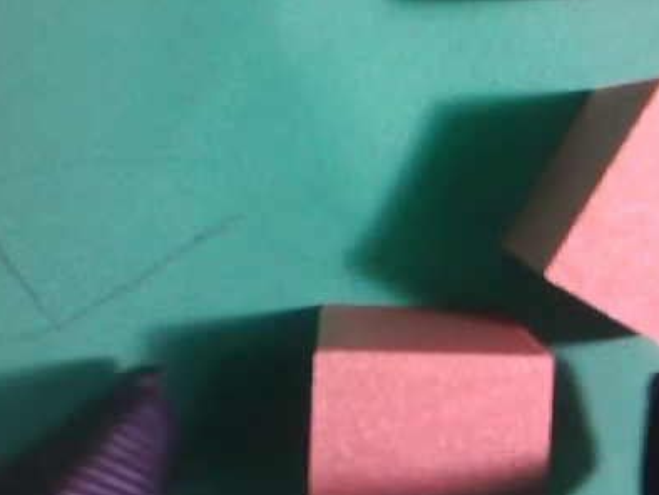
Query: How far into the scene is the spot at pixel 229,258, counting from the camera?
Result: ~0.131 m
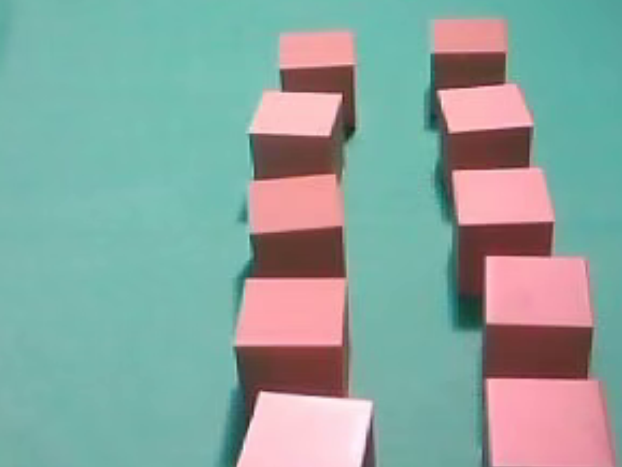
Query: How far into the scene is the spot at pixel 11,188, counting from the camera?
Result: ~0.389 m
